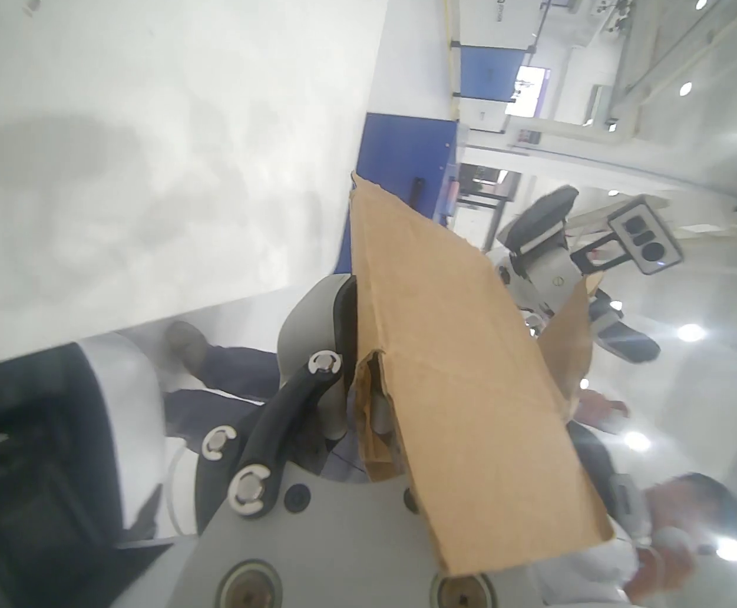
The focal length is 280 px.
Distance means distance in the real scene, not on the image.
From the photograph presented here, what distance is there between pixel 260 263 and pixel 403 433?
37.2 cm

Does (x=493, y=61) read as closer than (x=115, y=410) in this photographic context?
No

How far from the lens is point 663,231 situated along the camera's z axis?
0.782 ft

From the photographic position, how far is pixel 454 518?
2.17 inches

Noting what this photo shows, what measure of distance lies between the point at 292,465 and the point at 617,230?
33.9cm

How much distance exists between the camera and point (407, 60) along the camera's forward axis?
102.62 inches

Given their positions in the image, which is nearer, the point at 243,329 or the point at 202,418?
the point at 202,418

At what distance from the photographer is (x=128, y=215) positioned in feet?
0.690

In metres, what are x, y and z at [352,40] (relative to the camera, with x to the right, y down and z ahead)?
(-0.026, -0.436, 0.444)

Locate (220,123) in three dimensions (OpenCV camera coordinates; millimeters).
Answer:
(-146, -178, 265)

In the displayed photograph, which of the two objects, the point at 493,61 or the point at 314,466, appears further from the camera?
the point at 493,61

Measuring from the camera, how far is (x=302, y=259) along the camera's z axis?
0.496 metres

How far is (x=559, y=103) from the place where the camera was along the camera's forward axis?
5283 mm

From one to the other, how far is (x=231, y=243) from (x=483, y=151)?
6.606 m

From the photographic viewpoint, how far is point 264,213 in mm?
368

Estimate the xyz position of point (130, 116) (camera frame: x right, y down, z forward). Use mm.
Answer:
(-176, -139, 191)

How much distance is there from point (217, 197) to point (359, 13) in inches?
16.65

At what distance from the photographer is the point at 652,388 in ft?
14.286

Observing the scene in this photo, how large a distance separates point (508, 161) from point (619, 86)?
2221mm

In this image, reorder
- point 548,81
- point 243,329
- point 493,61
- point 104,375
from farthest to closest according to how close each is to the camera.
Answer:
1. point 548,81
2. point 493,61
3. point 243,329
4. point 104,375

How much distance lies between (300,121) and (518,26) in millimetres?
4429

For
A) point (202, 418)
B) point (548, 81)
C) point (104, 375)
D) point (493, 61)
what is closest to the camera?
point (104, 375)

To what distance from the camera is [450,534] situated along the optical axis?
53 millimetres
